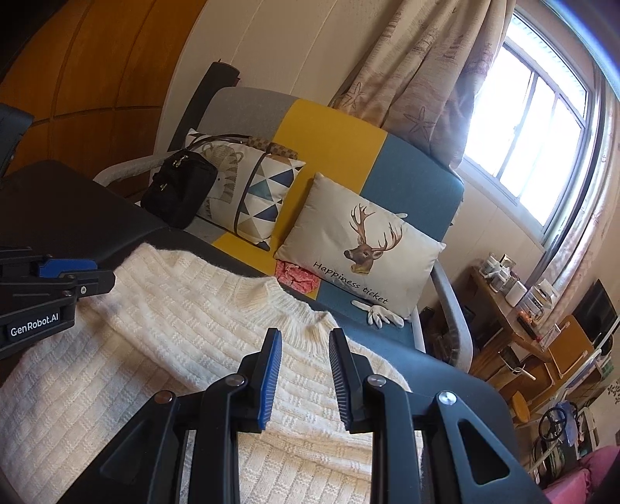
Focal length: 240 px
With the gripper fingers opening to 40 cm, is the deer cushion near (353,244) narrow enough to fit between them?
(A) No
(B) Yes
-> (B) Yes
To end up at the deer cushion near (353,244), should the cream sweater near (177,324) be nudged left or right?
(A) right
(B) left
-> (A) right
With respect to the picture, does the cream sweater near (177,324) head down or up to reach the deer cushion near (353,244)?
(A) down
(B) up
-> (B) up
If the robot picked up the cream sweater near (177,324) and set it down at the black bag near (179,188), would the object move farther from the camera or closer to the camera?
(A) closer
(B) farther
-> (B) farther
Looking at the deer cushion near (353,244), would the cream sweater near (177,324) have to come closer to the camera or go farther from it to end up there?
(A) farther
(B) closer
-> (A) farther
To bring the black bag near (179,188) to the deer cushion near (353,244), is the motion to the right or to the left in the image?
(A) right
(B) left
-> (A) right
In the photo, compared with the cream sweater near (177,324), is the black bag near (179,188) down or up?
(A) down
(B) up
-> (B) up
